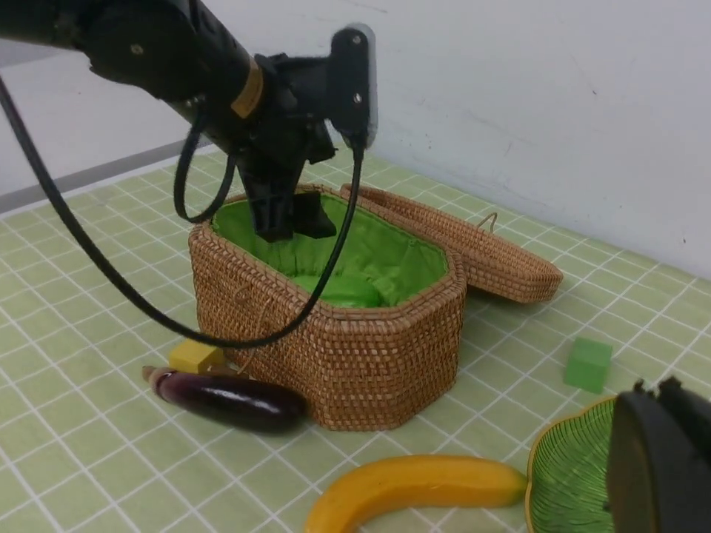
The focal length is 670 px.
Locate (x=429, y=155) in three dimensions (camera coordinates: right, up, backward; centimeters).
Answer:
(11.6, 17.5, -105.9)

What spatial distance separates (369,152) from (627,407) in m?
1.076

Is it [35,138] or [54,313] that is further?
[35,138]

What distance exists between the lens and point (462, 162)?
1.017m

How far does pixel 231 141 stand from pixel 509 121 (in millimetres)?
578

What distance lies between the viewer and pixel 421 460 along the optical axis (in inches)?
20.28

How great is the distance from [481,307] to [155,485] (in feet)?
1.272

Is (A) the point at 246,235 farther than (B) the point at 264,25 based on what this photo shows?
No

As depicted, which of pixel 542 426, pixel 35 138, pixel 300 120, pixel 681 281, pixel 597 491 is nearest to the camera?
pixel 300 120

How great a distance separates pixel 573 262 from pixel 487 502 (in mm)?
414

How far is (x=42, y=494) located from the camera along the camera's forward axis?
53.9cm

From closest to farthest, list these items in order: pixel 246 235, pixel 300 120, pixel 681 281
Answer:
pixel 300 120, pixel 246 235, pixel 681 281

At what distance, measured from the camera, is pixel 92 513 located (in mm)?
522

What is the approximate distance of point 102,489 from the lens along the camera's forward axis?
1.774 ft

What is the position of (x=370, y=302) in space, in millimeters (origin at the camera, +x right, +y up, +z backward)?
(15, -37, -682)

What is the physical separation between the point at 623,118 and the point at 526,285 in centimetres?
30.1

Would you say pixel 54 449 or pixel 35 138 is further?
pixel 35 138

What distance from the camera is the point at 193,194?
99.0cm

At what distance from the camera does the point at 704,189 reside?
2.534 feet

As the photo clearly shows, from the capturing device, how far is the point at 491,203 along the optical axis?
3.229ft

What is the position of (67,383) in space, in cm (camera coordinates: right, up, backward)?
(-27.1, -11.0, -65.0)

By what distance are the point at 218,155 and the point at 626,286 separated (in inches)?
26.44

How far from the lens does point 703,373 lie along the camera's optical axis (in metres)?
0.651
